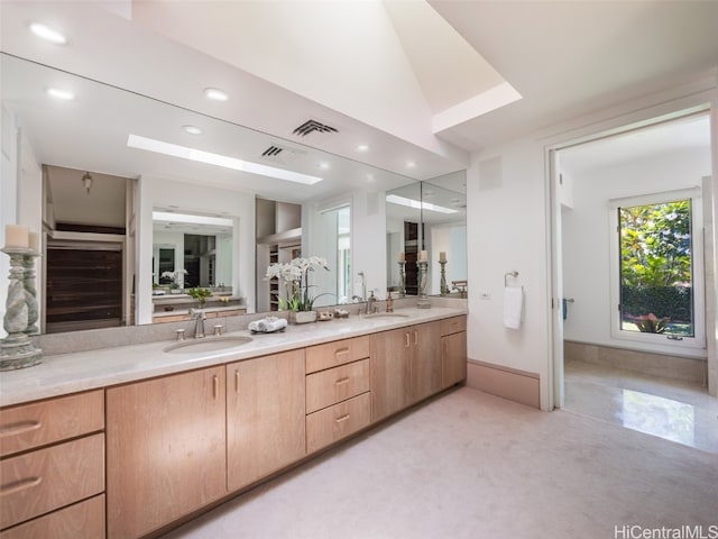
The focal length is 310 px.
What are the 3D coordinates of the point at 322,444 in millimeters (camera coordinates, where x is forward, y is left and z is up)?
(2010, 236, -1130)

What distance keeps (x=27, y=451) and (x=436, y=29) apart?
317 centimetres

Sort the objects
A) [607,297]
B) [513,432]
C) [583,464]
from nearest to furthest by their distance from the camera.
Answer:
[583,464], [513,432], [607,297]

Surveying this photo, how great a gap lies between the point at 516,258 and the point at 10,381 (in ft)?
11.0

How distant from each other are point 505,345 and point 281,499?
2326 millimetres

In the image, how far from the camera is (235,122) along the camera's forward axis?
2.10 meters

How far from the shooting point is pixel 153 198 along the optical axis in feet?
6.72

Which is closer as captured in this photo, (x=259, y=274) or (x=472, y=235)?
(x=259, y=274)

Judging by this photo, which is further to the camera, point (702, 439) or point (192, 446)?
point (702, 439)

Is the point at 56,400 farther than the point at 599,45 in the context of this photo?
No

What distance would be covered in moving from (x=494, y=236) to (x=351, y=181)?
152 cm

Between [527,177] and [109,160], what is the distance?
3235mm

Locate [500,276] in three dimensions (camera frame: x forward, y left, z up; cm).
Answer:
(305, -140, -7)

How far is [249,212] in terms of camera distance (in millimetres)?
2430

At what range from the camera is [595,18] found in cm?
158

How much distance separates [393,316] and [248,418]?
5.82 ft

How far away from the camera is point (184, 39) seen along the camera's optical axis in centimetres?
140

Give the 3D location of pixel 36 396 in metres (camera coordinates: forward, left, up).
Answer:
(1.11, 1.16, -0.46)

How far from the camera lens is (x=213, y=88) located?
1.73 m

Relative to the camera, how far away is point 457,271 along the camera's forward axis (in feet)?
11.5

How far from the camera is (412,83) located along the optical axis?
8.31 feet

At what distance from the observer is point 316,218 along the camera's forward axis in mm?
2768

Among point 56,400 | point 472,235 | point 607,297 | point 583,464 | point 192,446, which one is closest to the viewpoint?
point 56,400
